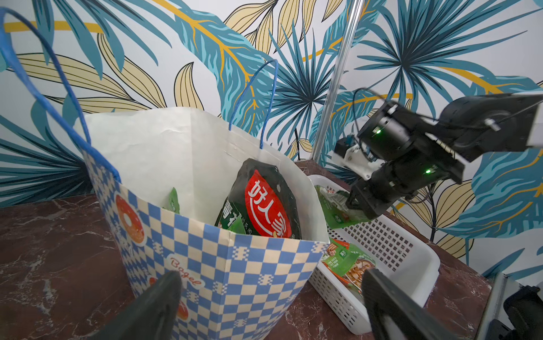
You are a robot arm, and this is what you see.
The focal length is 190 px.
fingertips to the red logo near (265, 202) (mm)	155
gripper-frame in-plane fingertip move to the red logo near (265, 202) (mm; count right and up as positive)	[-8, -62]
